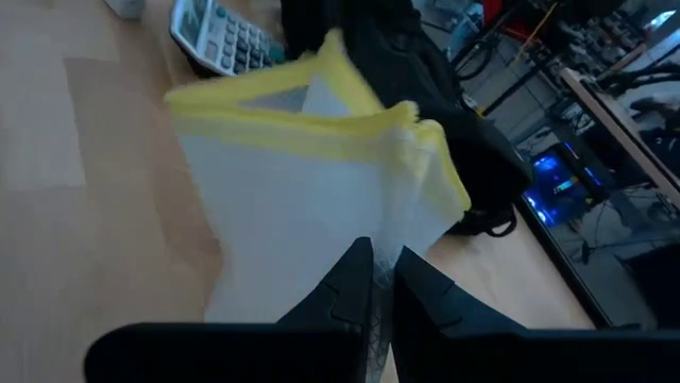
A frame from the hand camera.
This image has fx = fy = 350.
[request] Guess how far the spot at (220, 36) is from the lens.
[reply] 39.6 cm
[request] Guess how far the spot at (581, 184) is from the lens.
[reply] 216.6 cm
[request] Guess how far the calculator at (218, 43) is from the lens.
[reply] 38.9 cm
[request] Guess how far the spot at (395, 85) is from the lens.
[reply] 43.2 cm
[request] Guess how far the spot at (139, 126) is from the lens.
[reply] 30.7 cm
[request] Guess how far the spot at (573, 84) is from the lens.
[reply] 203.8 cm
[request] Find the depth of the spot at (143, 107).
[reply] 31.9 cm
